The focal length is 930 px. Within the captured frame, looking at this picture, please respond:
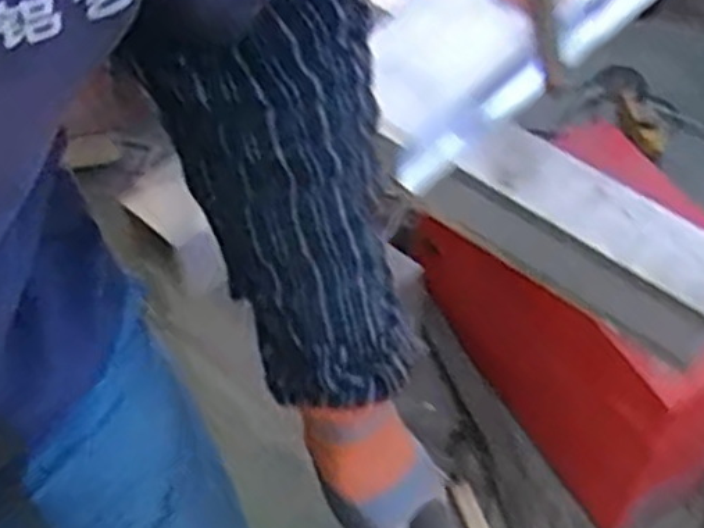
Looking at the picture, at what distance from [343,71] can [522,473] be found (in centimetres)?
97.6

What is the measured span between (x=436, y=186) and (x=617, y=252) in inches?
8.55

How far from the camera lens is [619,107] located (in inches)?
70.96

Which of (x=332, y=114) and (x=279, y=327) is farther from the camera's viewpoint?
(x=279, y=327)

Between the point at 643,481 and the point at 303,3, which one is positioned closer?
the point at 303,3

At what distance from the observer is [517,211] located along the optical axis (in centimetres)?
97.7

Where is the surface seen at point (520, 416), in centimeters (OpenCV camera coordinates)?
(25.2, 22.8, 137.0)

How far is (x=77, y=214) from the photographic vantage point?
1.730 ft

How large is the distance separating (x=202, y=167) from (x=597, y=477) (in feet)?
3.210

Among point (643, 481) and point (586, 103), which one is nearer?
point (643, 481)

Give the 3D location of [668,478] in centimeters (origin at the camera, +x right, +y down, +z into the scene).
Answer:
(44.8, 30.3, 126.4)

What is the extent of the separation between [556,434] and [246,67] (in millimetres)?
1025

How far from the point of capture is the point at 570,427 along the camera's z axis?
4.368 feet

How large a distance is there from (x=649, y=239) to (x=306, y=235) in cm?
54.2

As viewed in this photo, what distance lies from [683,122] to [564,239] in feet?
3.192

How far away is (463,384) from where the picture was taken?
4.521 feet

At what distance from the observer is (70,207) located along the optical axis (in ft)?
1.718

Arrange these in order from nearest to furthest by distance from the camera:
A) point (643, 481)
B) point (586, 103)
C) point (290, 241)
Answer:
point (290, 241) < point (643, 481) < point (586, 103)

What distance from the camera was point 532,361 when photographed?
1385mm

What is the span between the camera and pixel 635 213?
95.3cm

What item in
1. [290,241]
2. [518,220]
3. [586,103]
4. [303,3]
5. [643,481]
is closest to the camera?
[303,3]

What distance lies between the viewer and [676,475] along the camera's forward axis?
126.8 cm

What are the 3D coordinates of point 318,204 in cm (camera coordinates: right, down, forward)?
(-1.6, -2.9, 47.7)
